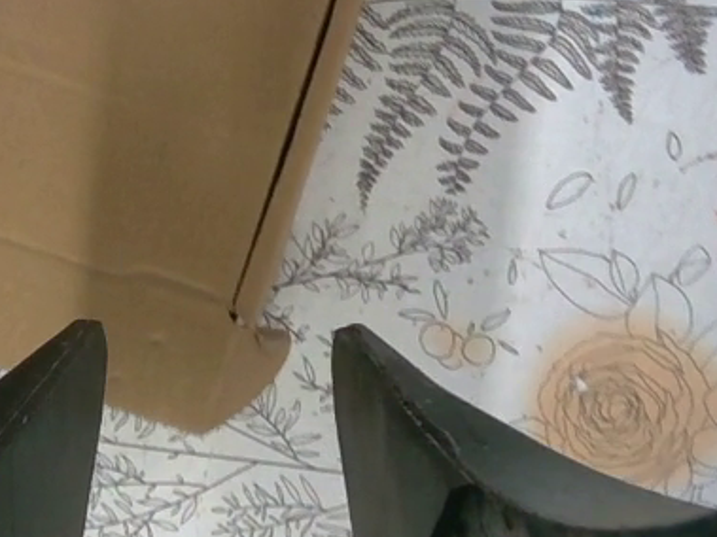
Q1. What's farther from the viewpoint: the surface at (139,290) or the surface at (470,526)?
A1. surface at (139,290)

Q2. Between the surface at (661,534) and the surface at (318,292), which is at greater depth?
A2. surface at (318,292)

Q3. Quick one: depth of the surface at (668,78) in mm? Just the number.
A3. 211

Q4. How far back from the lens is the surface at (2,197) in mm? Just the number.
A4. 183

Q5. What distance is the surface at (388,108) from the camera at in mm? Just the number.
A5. 213

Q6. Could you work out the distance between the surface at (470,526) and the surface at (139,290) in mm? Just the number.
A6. 130

